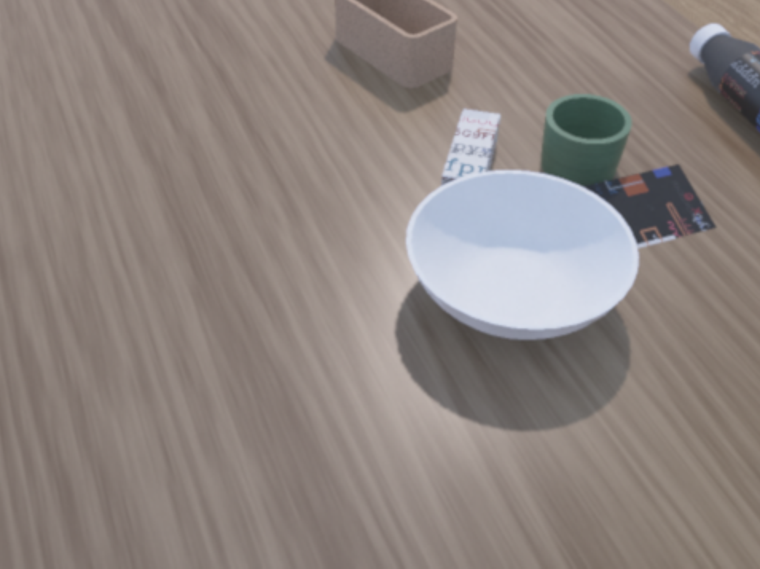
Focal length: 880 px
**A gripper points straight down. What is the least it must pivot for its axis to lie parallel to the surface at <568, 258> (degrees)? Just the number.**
55

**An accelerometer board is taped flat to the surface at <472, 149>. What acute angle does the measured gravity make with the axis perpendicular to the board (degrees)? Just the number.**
0

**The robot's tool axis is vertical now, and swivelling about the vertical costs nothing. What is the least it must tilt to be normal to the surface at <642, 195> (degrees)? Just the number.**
16

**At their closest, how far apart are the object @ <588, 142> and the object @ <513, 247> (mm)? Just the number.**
43

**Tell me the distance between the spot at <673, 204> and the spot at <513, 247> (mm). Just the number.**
121

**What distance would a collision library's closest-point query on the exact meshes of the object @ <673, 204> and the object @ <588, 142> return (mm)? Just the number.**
10

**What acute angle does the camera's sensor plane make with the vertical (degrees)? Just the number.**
46

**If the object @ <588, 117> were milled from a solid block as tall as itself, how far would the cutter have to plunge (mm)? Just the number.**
37

